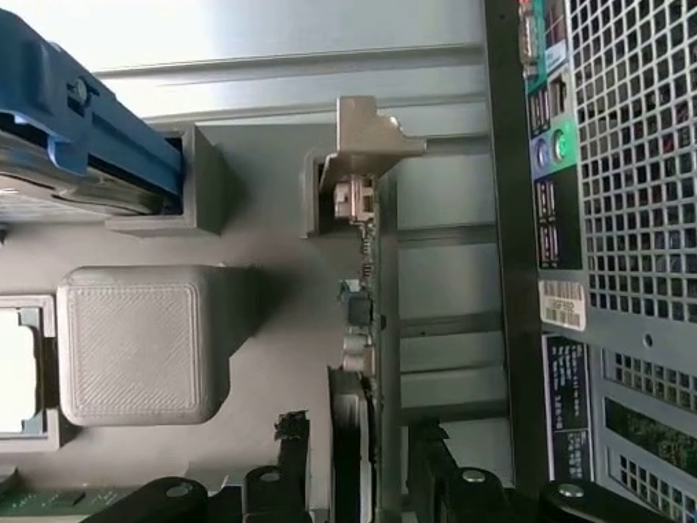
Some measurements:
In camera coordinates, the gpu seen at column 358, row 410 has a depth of 163 millimeters.
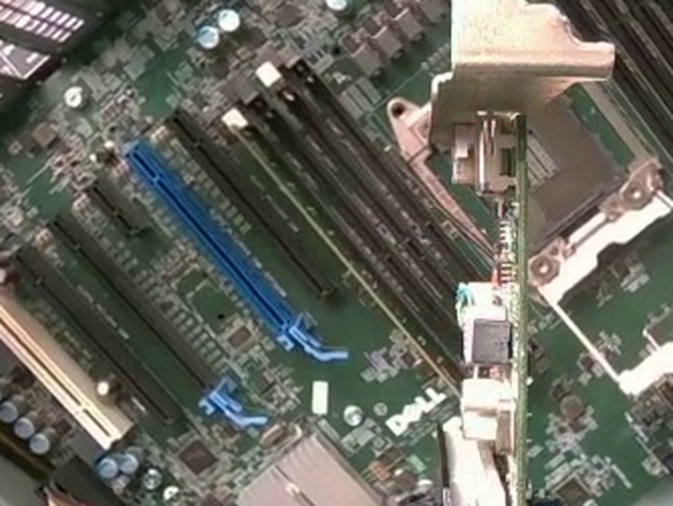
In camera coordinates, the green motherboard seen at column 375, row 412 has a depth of 325 millimeters.
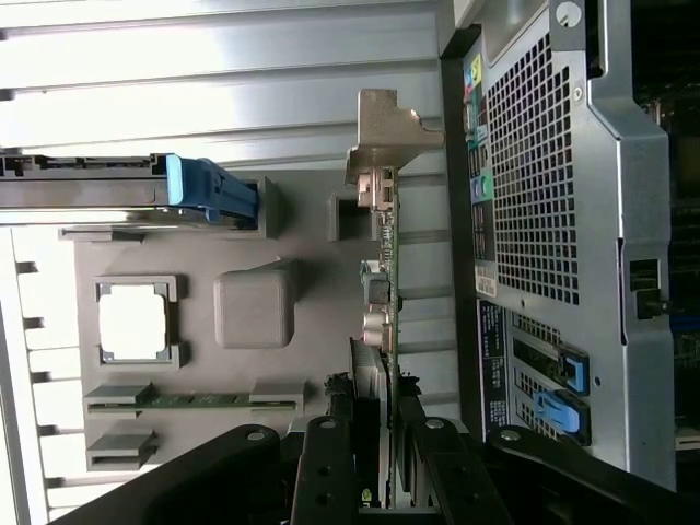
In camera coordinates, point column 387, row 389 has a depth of 138 millimeters.
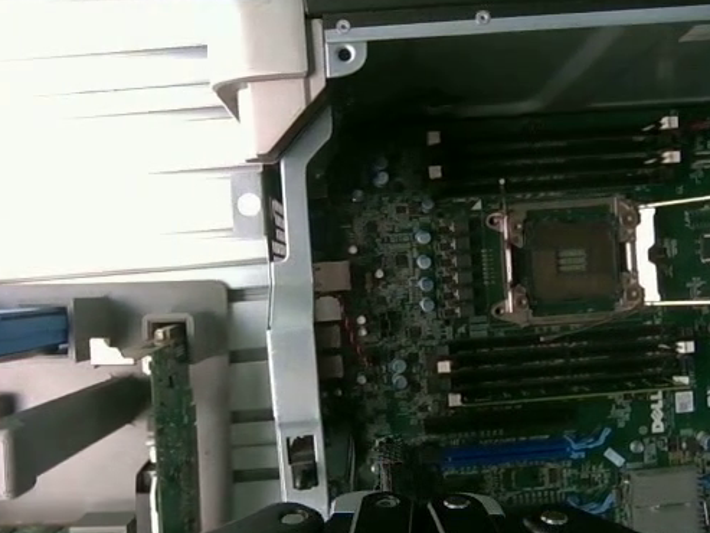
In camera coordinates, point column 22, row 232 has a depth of 380 millimeters.
